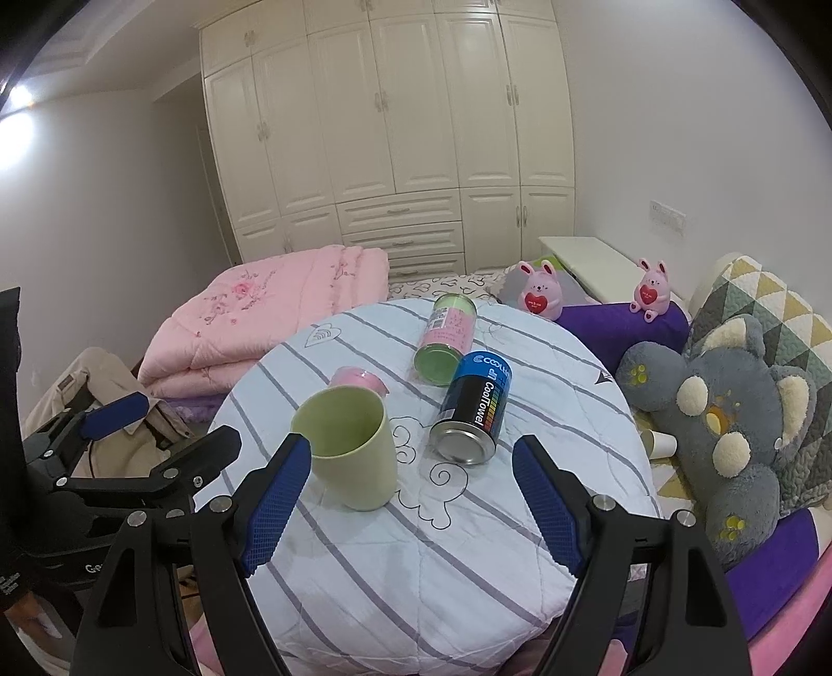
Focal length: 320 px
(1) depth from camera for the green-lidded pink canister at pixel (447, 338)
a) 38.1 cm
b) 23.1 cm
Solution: a
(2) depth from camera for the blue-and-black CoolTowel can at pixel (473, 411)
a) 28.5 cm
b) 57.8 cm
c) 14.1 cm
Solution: a
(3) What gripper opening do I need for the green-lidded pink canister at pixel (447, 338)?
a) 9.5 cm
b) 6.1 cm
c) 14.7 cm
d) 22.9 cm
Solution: b
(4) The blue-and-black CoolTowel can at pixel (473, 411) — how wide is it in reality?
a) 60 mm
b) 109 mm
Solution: a
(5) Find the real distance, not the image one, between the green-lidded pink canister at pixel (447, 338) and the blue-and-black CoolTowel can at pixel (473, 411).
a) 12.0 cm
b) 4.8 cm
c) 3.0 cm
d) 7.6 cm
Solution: a
